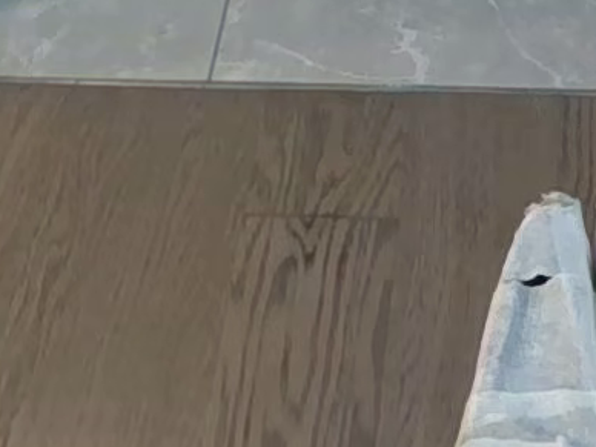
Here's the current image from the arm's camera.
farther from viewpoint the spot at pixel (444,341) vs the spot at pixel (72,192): the spot at pixel (72,192)
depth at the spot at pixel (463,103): 87.7 centimeters
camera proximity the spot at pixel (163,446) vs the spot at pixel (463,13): the spot at pixel (163,446)
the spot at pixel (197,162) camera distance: 89.9 centimeters
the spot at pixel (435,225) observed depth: 82.3 centimeters
